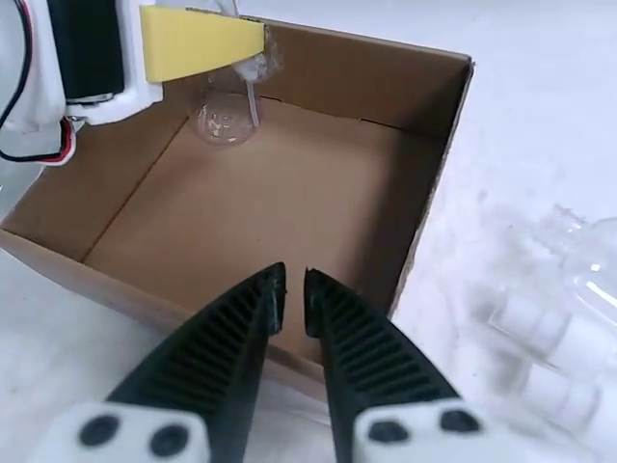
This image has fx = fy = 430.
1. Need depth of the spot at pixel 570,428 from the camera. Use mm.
about 167 millimetres
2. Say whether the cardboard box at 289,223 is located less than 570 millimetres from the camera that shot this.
yep
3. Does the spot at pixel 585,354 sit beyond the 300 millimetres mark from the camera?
nope
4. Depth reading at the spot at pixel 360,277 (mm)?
about 213 millimetres
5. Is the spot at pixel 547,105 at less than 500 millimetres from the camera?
yep
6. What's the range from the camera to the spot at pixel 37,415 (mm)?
about 195 millimetres
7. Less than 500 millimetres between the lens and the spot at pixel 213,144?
yep
